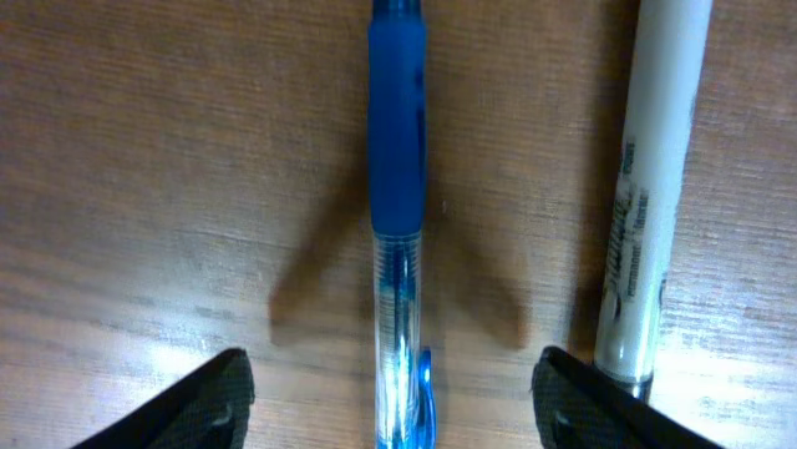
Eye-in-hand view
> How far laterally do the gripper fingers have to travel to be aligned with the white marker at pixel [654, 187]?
right: 5.1 cm
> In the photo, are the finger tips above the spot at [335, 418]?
yes
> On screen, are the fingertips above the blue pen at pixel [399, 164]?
no
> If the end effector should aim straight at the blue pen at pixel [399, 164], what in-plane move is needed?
right: 0.1 cm; up: 4.9 cm
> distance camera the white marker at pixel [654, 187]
7.8 cm
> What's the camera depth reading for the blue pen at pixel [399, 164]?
7.8 cm
